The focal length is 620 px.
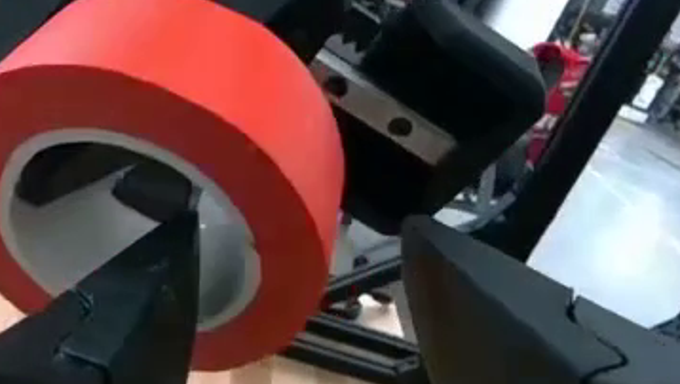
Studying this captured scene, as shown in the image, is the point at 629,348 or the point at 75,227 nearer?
the point at 629,348

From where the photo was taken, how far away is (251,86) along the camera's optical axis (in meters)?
0.081

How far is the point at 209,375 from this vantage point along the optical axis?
0.631m

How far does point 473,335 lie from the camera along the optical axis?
0.086m

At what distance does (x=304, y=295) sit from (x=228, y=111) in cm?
3.0

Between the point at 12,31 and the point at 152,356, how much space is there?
62 millimetres

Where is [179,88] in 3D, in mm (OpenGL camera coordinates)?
(-20, 13, -73)

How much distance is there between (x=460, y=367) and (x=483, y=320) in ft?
0.036

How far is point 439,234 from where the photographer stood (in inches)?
3.93

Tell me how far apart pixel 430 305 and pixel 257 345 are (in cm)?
2.8

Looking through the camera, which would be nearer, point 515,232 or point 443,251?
point 443,251

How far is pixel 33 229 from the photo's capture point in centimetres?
9.5

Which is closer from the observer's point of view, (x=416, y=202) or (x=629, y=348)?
(x=629, y=348)

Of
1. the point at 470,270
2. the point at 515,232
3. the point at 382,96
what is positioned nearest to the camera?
the point at 470,270

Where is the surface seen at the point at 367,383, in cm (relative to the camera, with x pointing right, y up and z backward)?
(2.8, -21.8, -73.5)

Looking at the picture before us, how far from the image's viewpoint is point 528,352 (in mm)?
74

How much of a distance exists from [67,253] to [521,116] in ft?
0.367

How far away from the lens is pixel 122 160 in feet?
0.335

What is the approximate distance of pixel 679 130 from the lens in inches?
207.75

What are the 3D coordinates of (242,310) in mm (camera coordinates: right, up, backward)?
(-15, -18, -92)

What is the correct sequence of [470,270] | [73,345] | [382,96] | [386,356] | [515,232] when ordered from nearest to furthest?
[73,345]
[470,270]
[382,96]
[515,232]
[386,356]

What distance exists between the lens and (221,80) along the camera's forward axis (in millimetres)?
78

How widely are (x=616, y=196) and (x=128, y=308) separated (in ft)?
16.942
